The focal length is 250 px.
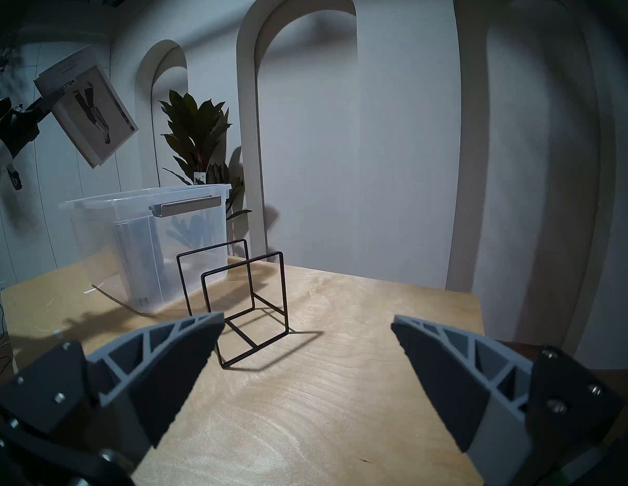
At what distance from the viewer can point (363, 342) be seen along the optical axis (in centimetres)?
37.7

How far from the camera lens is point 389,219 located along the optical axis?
4.457ft

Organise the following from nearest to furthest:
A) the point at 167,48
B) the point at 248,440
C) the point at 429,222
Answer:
the point at 248,440 → the point at 429,222 → the point at 167,48

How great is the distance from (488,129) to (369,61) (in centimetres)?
70.6

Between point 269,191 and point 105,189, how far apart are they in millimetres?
1814

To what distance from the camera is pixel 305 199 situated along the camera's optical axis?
5.755 feet

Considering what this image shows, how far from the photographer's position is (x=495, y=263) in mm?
1341

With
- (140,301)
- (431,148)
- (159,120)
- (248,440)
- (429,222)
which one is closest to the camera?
(248,440)

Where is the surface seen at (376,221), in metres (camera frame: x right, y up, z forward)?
(0.346, 0.116, 1.392)

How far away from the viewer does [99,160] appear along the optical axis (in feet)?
1.56

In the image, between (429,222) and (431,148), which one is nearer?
(431,148)

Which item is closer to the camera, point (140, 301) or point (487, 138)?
point (140, 301)

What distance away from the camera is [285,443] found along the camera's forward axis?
0.23 meters

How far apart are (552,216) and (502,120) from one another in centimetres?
56.3

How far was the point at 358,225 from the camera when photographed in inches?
56.76

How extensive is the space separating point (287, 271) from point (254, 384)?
0.37 metres

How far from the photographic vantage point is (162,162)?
2290 millimetres

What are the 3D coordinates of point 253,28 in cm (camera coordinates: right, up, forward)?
(-40.3, 144.9, 150.3)

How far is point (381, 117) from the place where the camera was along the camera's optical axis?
124.4 cm

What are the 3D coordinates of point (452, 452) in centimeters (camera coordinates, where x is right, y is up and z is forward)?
(13.3, -20.0, 20.1)

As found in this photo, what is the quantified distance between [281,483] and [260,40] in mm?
2168

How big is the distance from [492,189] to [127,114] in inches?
62.04

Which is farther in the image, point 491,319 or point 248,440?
point 491,319
